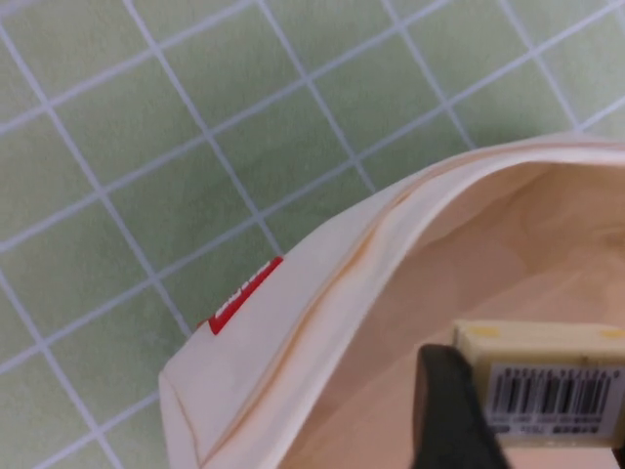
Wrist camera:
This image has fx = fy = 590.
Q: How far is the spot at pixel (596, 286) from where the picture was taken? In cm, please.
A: 25.4
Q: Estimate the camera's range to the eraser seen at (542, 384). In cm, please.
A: 10.7
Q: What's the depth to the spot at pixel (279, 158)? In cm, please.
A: 25.2
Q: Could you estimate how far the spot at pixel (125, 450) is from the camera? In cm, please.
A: 23.5
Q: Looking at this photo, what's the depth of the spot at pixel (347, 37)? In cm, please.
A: 26.1
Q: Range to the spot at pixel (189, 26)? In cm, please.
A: 24.8
